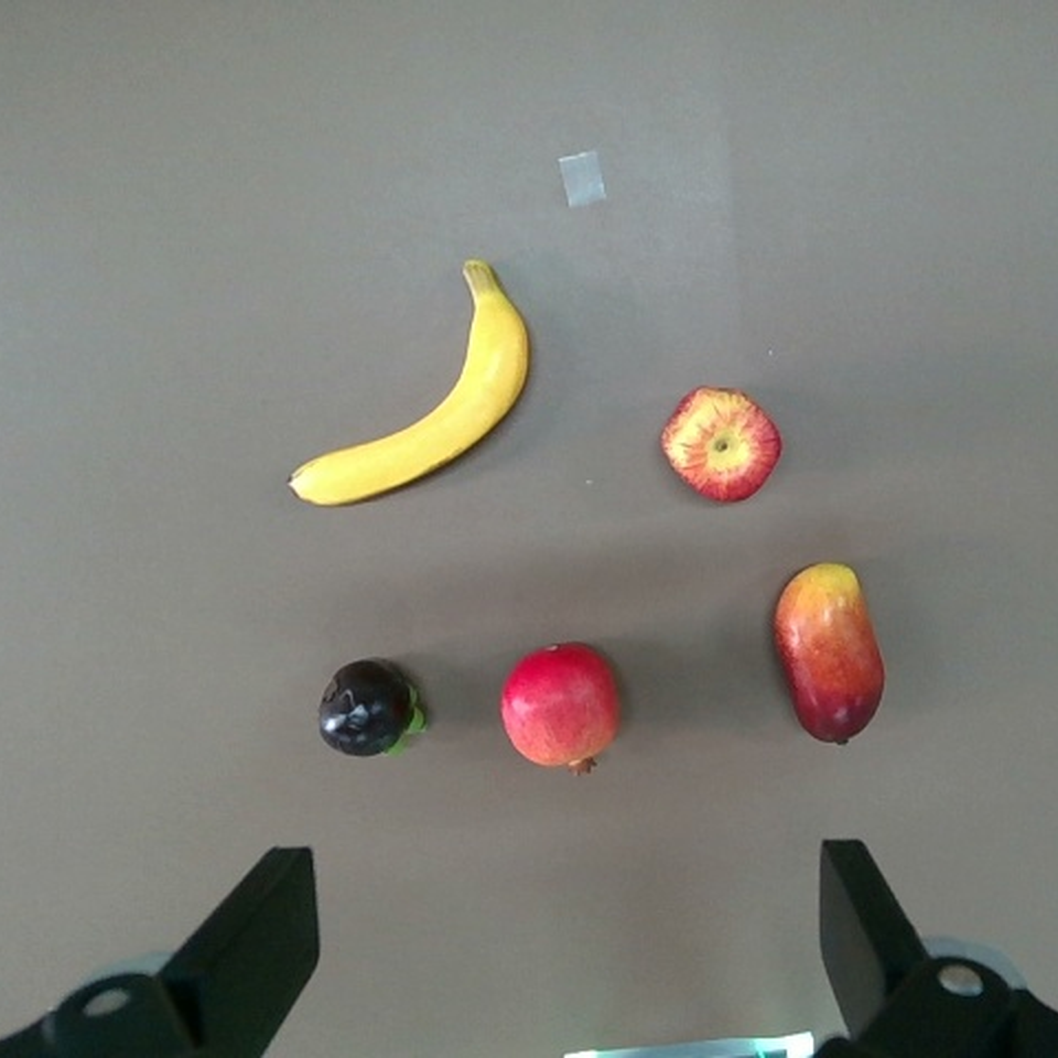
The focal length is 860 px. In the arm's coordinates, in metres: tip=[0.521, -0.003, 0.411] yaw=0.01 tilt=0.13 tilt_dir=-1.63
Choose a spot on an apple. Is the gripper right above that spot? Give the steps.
Apple: at (721, 444)
Spot straight below the gripper: (618, 494)
Error right in the image: about 0.062 m
Error up in the image: about 0.039 m
Image right, in the arm's axes = (cos(yaw), sin(yaw)) = (cos(0.01), sin(0.01)) = (1.000, 0.010)
Image up, in the arm's axes = (-sin(yaw), cos(yaw)) = (-0.010, 1.000)
Move = error right * image right + error up * image up = 0.062 * (1.000, 0.010) + 0.039 * (-0.010, 1.000) = (0.062, 0.040) m
Goal = tip + move = (0.521, -0.003) + (0.062, 0.040) = (0.583, 0.037) m
Length of the move = sqrt(0.062^2 + 0.040^2) = 0.074 m
Lined up (within 0.02 m)? 0.074 >= 0.02, so no
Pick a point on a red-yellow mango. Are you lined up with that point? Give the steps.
Red-yellow mango: at (829, 651)
Spot straight below the gripper: (618, 494)
Error right in the image: about 0.134 m
Error up in the image: about -0.094 m
Image right, in the arm's axes = (cos(yaw), sin(yaw)) = (cos(0.01), sin(0.01)) = (1.000, 0.010)
Image up, in the arm's axes = (-sin(yaw), cos(yaw)) = (-0.010, 1.000)
Move = error right * image right + error up * image up = 0.134 * (1.000, 0.010) + (-0.094) * (-0.010, 1.000) = (0.135, -0.093) m
Goal = tip + move = (0.521, -0.003) + (0.135, -0.093) = (0.656, -0.096) m
Length of the move = sqrt(0.135^2 + (-0.093)^2) = 0.164 m
Lined up (within 0.02 m)? 0.164 >= 0.02, so no
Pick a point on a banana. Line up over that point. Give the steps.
Banana: at (461, 422)
Spot straight below the gripper: (618, 494)
Error right in the image: about -0.096 m
Error up in the image: about 0.053 m
Image right, in the arm's axes = (cos(yaw), sin(yaw)) = (cos(0.01), sin(0.01)) = (1.000, 0.010)
Image up, in the arm's axes = (-sin(yaw), cos(yaw)) = (-0.010, 1.000)
Move = error right * image right + error up * image up = -0.096 * (1.000, 0.010) + 0.053 * (-0.010, 1.000) = (-0.097, 0.052) m
Goal = tip + move = (0.521, -0.003) + (-0.097, 0.052) = (0.424, 0.049) m
Length of the move = sqrt((-0.097)^2 + 0.052^2) = 0.110 m
Lined up before the move (within 0.02 m)? 0.110 >= 0.02, so no
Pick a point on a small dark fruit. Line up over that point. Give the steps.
Small dark fruit: at (369, 708)
Spot straight below the gripper: (618, 494)
Error right in the image: about -0.163 m
Error up in the image: about -0.129 m
Image right, in the arm's axes = (cos(yaw), sin(yaw)) = (cos(0.01), sin(0.01)) = (1.000, 0.010)
Image up, in the arm's axes = (-sin(yaw), cos(yaw)) = (-0.010, 1.000)
Move = error right * image right + error up * image up = -0.163 * (1.000, 0.010) + (-0.129) * (-0.010, 1.000) = (-0.162, -0.131) m
Goal = tip + move = (0.521, -0.003) + (-0.162, -0.131) = (0.359, -0.134) m
Length of the move = sqrt((-0.162)^2 + (-0.131)^2) = 0.208 m
Lined up before the move (within 0.02 m)? 0.208 >= 0.02, so no
